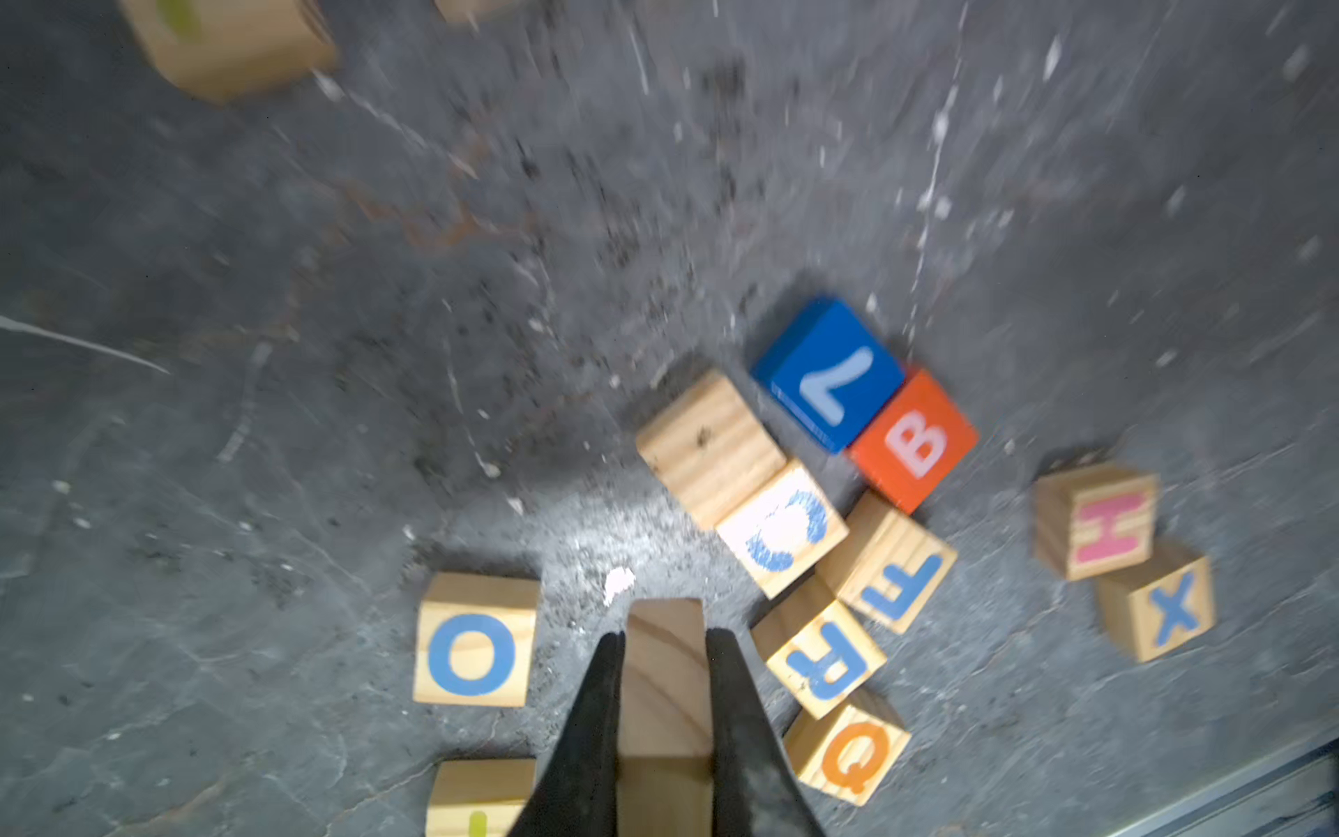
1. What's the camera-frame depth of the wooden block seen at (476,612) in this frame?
From the lens, the wooden block seen at (476,612) is about 124 mm away.
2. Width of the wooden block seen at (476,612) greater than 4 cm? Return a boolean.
False
